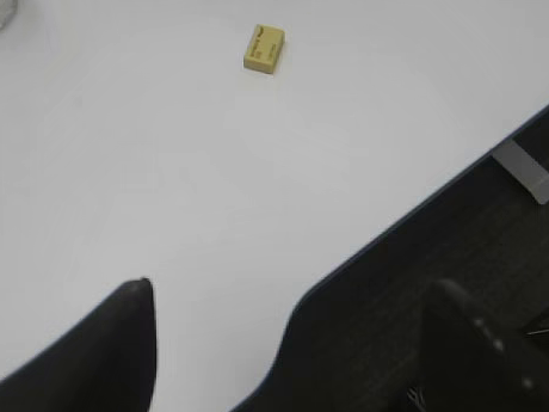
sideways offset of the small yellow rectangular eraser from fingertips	1.1 cm left
